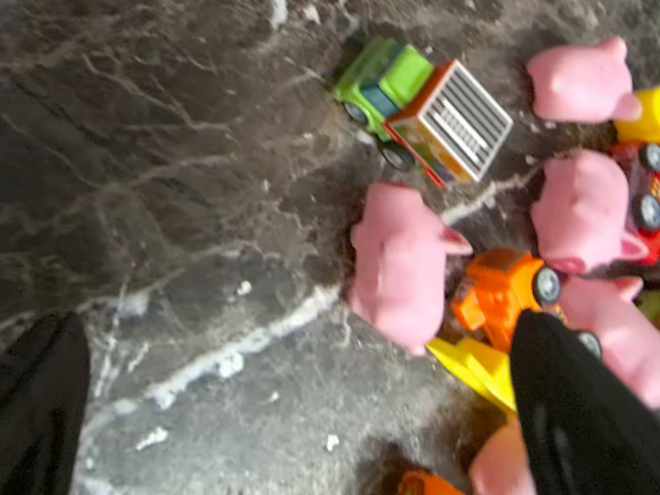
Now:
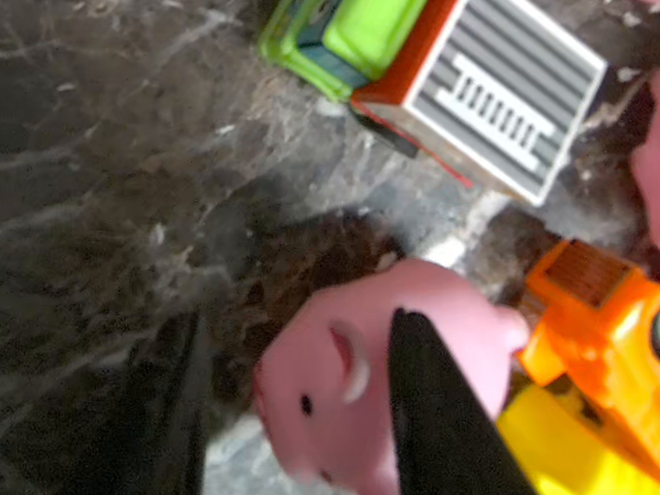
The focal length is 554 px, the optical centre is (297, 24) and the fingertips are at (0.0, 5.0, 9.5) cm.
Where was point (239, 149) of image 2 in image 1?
[313, 149]
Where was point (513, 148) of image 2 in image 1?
[467, 150]
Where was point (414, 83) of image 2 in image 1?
[423, 106]
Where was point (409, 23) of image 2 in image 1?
[422, 82]
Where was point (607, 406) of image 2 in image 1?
[507, 326]
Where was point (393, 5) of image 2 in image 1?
[414, 73]
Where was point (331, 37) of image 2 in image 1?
[383, 82]
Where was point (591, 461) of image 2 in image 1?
[497, 359]
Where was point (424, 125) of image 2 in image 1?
[425, 130]
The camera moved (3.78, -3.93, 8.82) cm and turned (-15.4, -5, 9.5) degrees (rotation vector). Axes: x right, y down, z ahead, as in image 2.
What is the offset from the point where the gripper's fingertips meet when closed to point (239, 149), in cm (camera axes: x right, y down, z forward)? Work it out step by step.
Same point in image 1: (313, 149)
Lens distortion: small
Corrected for the turn = (313, 149) rotated by (15.4, 5, -9.5) degrees = (369, -9)
Disparity in y = -9 − 149 = -158 px
Pixels from centre = -9 − 24 = -33 px
Depth = (focal length × move down − pixels from centre × move ahead) / disparity = (554 × (-3.93) − (-33) × 8.82) / (-158) = (-2177.22 − (-291.06)) / (-158) = -1886.16 / (-158) = 11.9 cm
Right of the camera ≈ -1.3 cm
Down from the camera ≈ 2.5 cm
From the fingertips = (right, down, depth) − fingertips = (-1.3, 2.5, 11.9) − (0.0, 5.0, 9.5) = (-1.3, -2.5, 2.4) cm
Is that point where the fingertips would close? no
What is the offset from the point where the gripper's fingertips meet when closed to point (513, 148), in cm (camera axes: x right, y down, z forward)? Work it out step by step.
Same point in image 1: (467, 150)
Lens distortion: small
Corrected for the turn = (467, 150) rotated by (15.4, 5, -9.5) degrees = (525, -33)
Disparity in y = -33 − 148 = -181 px
Pixels from centre = -33 − 24 = -57 px
Depth = (focal length × move down − pixels from centre × move ahead) / disparity = (554 × (-3.93) − (-57) × 8.82) / (-181) = (-2177.22 − (-502.74)) / (-181) = -1674.48 / (-181) = 9.3 cm
Right of the camera = (x − centre x) × depth / focal length = (513 − 297) × 9.3 / 554 = 3.6 cm
Down from the camera = (y − centre y) × depth / focal length = (148 − 24) × 9.3 / 554 = 2.1 cm
From the fingertips = (right, down, depth) − fingertips = (3.6, 2.1, 9.3) − (0.0, 5.0, 9.5) = (3.6, -2.9, -0.2) cm
Is that point where the fingertips would close? no
